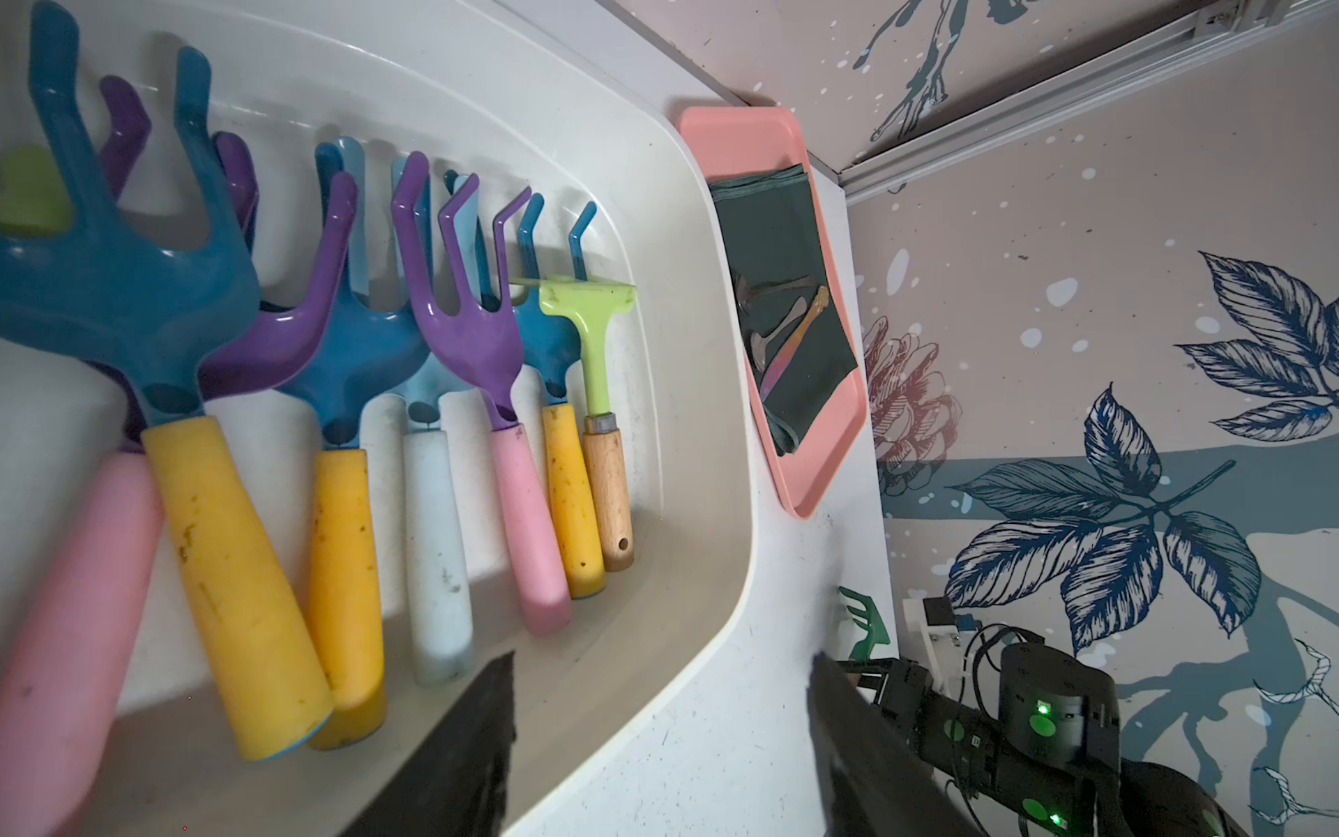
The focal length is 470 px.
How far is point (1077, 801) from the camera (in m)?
0.321
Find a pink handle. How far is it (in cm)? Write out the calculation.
Location: (532, 542)
Opposite edges: (508, 428), (551, 633)
Size in the image = √((551 - 508)² + (633 - 428)²) = 209 px
Real size ≈ 10.0 cm
Distance from the camera = focal length × real size / size in the image = 470 × 10.0 / 209 = 22.5 cm
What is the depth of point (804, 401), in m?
0.505
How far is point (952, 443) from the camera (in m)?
0.705
